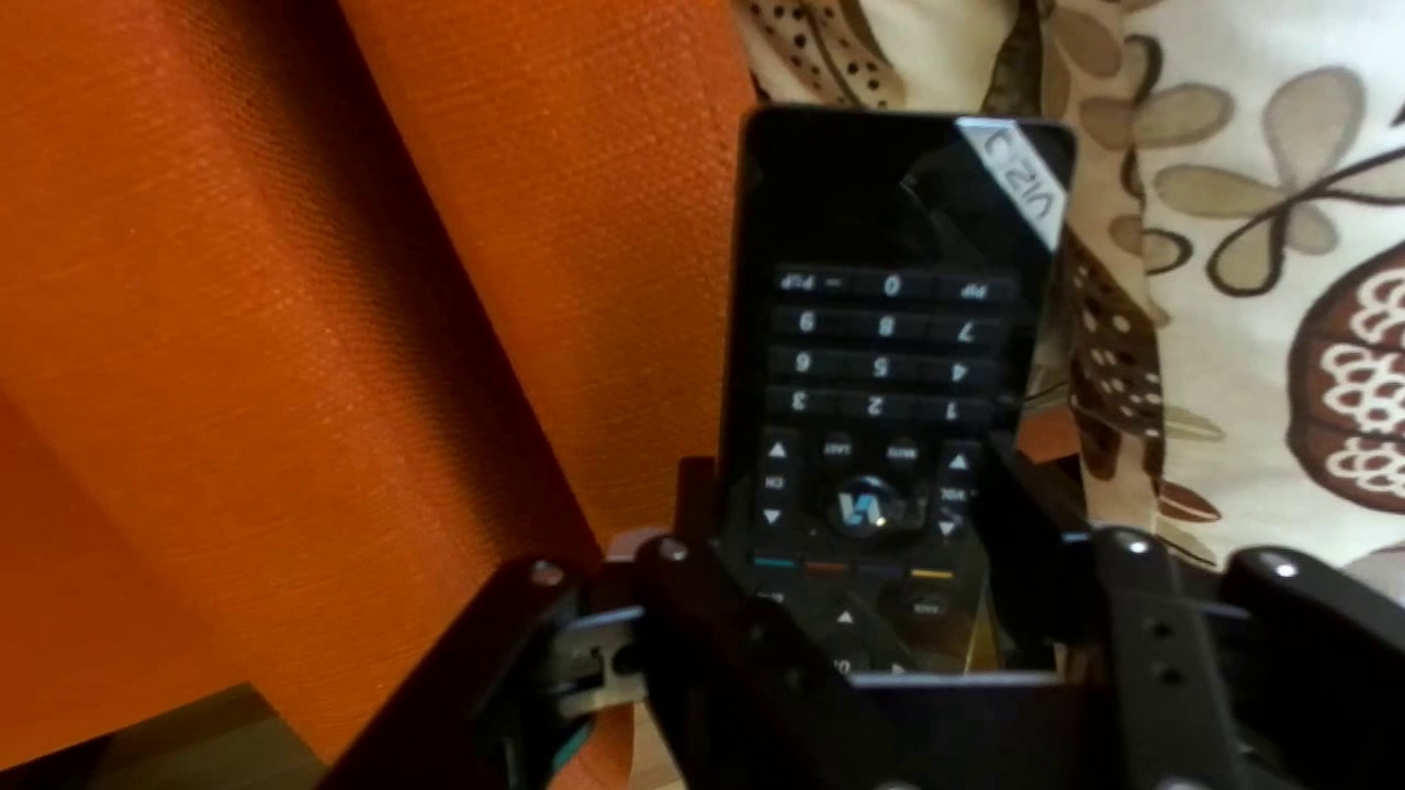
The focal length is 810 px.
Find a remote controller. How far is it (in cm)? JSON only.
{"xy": [900, 206], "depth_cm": 13.7}
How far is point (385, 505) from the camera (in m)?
0.216
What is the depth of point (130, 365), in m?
0.188
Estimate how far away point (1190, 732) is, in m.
0.077
